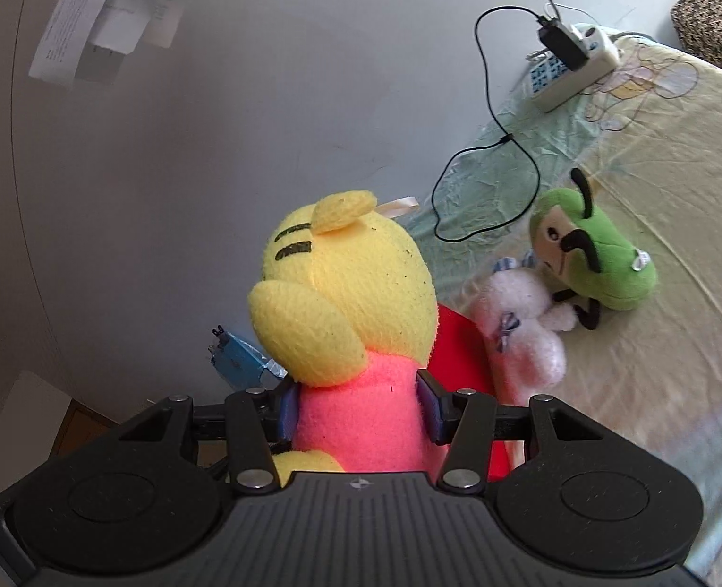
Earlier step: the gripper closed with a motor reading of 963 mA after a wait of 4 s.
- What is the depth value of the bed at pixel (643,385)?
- Approximately 18.7 centimeters.
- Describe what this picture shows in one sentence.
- A black gripper holds a yellow and pink stuffed toy above a patterned sheet where other soft toys, a cable and a power strip are lying beside a plain wall.
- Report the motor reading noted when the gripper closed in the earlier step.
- The motor reading was 963 mA.
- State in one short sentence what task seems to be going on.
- The gripper is picking up or moving a stuffed toy.
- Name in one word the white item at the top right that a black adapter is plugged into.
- Strip
